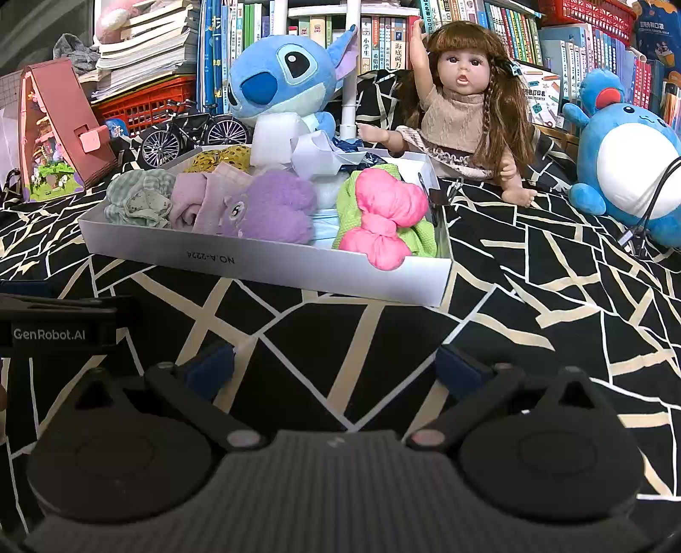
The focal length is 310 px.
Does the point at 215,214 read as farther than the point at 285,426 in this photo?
Yes

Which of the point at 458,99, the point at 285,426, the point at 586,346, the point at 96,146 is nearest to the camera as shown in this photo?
the point at 285,426

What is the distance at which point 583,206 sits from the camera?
32.2 centimetres

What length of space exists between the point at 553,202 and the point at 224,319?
41.0 cm

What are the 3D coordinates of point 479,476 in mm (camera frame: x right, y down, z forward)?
(25, 35, 42)

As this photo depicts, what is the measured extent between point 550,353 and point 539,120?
440mm

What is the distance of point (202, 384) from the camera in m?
0.10

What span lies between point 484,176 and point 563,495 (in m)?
0.39

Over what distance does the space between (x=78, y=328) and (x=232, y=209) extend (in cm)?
13.9

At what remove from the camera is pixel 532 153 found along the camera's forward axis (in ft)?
1.03

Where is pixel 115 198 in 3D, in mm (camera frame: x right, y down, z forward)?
(-190, -62, 219)

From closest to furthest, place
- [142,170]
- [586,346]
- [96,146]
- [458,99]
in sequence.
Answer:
[586,346], [142,170], [458,99], [96,146]

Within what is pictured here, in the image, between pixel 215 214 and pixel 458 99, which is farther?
pixel 458 99

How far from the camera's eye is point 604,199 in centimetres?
30.8

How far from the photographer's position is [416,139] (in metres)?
0.40

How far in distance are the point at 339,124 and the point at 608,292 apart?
0.43 m

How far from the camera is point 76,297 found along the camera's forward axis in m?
0.18

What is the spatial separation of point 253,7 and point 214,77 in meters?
0.14

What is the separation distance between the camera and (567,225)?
28.9 centimetres

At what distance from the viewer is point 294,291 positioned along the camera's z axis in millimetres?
192

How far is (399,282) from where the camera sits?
175 mm

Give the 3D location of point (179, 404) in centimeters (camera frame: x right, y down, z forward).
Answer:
(-3.8, 3.2, 6.5)
